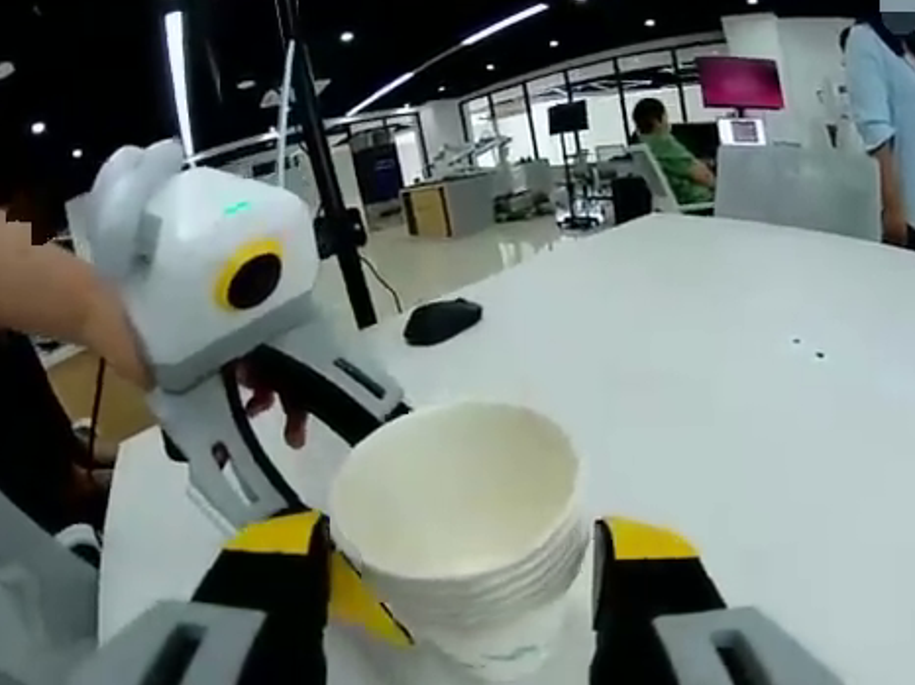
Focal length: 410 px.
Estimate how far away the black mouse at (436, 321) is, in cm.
50.8
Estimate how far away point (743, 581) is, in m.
0.136
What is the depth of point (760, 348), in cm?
31.8
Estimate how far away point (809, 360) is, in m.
0.278
